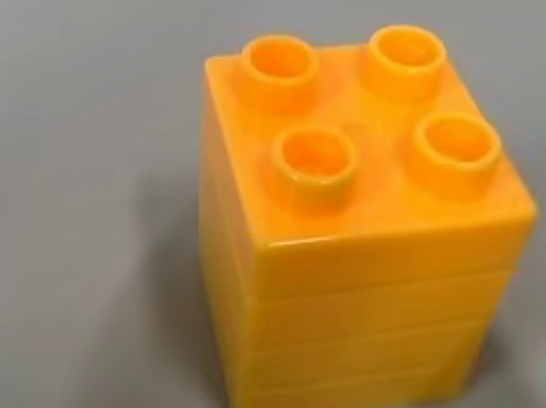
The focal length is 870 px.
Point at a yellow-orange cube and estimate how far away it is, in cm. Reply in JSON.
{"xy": [361, 225], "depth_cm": 9.2}
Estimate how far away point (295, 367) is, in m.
0.104
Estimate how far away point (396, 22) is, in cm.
17.8
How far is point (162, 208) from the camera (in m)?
0.136
